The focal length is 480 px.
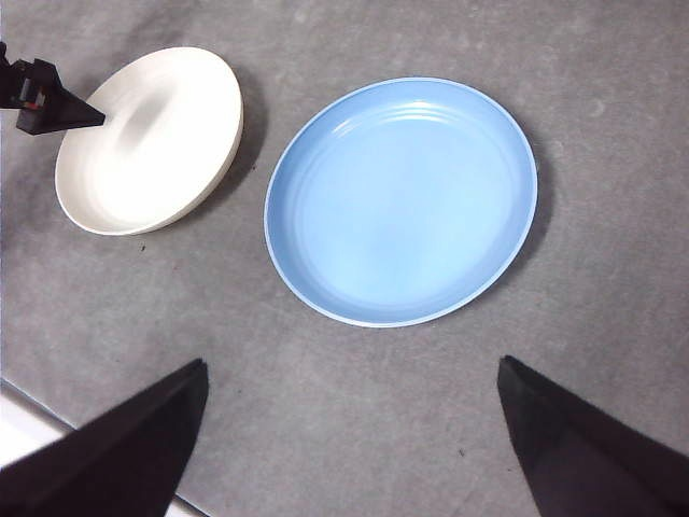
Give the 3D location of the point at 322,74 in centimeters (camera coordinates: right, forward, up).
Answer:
(-2.8, 44.5, 16.7)

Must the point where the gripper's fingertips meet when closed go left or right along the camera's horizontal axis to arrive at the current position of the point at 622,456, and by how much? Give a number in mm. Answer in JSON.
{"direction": "right", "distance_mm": 41}

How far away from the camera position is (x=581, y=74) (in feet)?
1.21

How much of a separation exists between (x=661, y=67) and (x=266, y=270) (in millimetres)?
330

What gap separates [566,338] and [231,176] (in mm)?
301

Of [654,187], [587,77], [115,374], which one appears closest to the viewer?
[654,187]

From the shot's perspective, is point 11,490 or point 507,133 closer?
point 11,490

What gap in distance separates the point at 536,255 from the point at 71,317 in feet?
1.27

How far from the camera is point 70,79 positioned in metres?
0.56

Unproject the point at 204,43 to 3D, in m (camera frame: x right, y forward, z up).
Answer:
(-0.156, 0.510, 0.223)

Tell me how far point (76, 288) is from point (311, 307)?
229 millimetres

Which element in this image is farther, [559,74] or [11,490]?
[559,74]

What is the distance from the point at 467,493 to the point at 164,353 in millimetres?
247

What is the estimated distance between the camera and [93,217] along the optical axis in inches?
17.30

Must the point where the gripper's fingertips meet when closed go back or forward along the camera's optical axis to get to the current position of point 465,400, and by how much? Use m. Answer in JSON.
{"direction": "forward", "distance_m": 0.186}

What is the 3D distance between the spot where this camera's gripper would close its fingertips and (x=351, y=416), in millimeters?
218

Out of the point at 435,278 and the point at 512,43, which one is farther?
the point at 512,43

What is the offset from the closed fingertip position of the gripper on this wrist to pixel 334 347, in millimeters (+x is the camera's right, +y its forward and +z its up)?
(-15, 225, -35)

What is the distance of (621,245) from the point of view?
1.036 feet

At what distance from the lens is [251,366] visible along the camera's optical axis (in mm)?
361

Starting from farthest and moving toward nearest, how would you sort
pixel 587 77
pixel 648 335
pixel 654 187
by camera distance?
pixel 587 77 → pixel 654 187 → pixel 648 335

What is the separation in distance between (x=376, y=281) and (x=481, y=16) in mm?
251

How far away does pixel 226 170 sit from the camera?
1.429 ft

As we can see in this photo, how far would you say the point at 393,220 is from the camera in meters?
0.36

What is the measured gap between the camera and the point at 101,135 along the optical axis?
1.585 feet

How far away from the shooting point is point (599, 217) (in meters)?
0.33

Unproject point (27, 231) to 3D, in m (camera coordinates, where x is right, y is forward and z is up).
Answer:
(-0.325, 0.486, 0.026)
